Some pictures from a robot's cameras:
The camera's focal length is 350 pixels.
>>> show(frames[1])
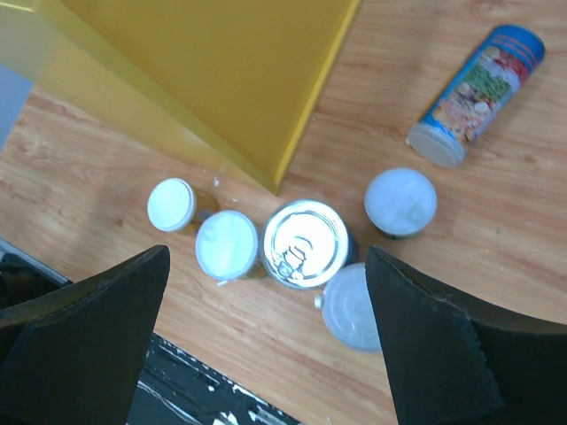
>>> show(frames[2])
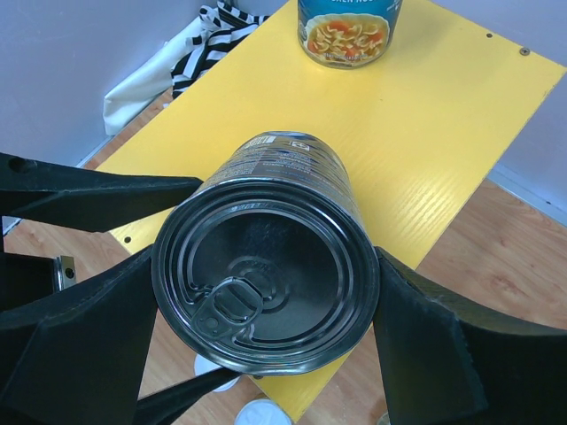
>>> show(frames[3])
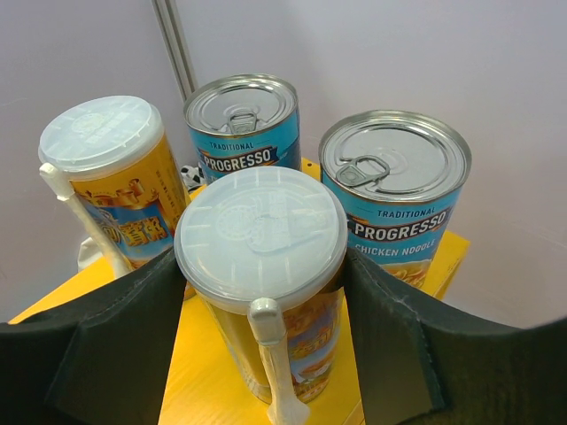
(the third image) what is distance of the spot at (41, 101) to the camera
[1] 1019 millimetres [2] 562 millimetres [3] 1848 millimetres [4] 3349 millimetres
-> 2
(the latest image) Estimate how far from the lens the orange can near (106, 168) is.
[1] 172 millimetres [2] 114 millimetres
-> 1
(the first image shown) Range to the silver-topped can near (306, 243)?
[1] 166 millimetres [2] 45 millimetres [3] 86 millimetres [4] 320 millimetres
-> 4
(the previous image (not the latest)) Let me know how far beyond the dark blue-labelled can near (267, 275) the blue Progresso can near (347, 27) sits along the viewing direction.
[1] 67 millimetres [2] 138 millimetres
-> 2
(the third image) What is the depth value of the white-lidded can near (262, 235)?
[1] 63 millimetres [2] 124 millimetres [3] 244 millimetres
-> 2
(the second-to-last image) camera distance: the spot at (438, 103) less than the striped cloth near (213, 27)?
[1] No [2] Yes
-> 2
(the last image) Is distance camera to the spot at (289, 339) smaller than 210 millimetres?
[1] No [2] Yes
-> 2
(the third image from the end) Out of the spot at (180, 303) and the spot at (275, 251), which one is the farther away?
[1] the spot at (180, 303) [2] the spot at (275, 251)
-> 1
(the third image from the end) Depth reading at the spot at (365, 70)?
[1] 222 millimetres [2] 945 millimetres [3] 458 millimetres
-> 3
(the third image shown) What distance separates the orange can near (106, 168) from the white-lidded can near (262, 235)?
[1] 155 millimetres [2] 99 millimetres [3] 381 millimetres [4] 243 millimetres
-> 2
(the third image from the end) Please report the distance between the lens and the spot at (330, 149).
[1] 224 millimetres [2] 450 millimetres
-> 2
